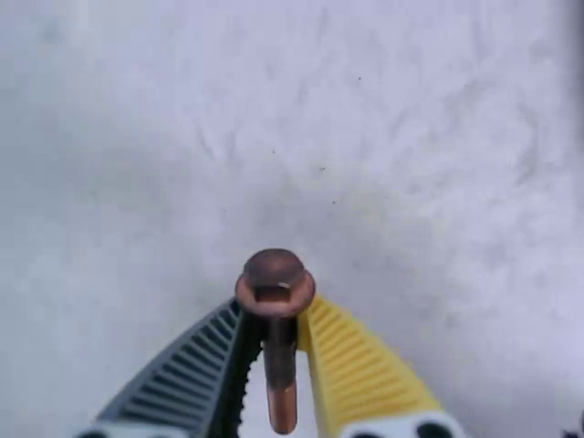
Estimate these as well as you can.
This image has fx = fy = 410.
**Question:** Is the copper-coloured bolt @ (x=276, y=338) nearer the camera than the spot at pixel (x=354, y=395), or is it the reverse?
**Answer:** The spot at pixel (x=354, y=395)

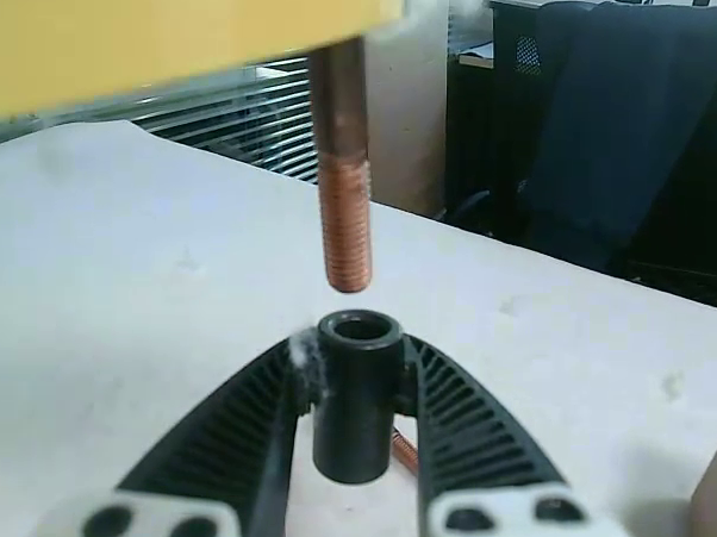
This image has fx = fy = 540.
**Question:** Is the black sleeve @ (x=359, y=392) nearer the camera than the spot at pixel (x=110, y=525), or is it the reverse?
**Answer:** The spot at pixel (x=110, y=525)

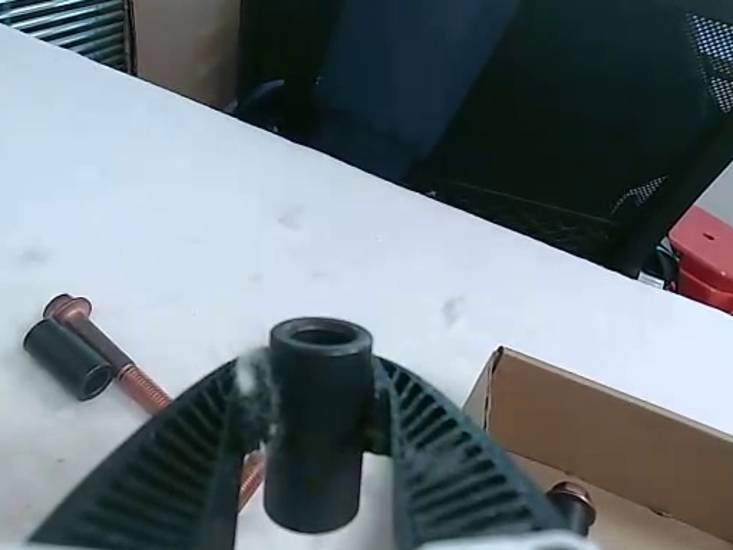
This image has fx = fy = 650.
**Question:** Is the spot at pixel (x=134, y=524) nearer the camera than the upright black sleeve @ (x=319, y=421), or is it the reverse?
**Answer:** The spot at pixel (x=134, y=524)

